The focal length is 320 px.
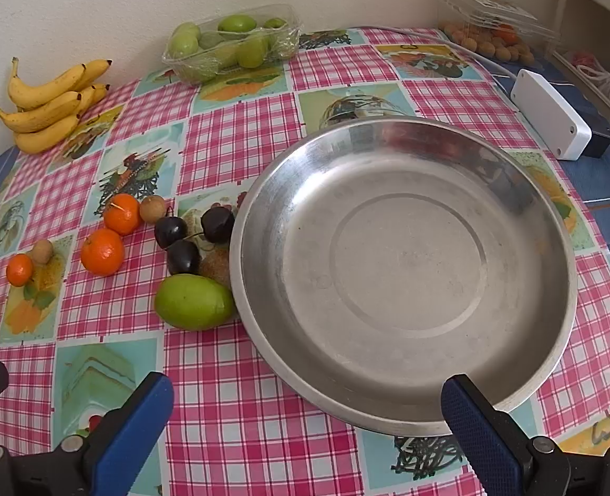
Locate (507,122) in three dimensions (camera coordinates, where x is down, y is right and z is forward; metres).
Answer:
(-0.144, 0.222, 0.287)

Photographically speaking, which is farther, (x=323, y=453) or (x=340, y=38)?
(x=340, y=38)

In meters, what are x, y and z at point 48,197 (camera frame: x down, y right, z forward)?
(-0.077, -0.340, 0.327)

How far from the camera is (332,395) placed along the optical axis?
152 mm

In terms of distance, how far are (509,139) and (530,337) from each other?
0.213 metres

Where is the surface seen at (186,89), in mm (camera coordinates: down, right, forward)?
(-226, -164, 395)

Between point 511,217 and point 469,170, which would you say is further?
point 469,170

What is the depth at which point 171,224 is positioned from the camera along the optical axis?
23.7 cm

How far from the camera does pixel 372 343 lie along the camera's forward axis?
191 mm

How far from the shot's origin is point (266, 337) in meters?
0.169

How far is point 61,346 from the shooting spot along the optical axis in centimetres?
21.5

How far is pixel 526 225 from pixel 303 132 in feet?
0.709

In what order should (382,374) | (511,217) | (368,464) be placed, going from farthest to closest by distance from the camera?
(511,217) → (382,374) → (368,464)

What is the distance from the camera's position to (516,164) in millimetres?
211

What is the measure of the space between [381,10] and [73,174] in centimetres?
51.8

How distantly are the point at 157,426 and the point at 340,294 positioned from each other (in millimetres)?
148

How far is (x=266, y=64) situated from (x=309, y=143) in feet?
0.751

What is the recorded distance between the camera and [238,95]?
13.78 inches

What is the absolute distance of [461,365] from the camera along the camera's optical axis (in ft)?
0.575

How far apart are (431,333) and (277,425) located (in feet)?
0.366

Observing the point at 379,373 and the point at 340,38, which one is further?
the point at 340,38

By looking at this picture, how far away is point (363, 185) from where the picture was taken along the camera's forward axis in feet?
0.836

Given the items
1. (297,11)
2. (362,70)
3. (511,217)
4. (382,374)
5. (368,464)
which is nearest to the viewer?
(368,464)
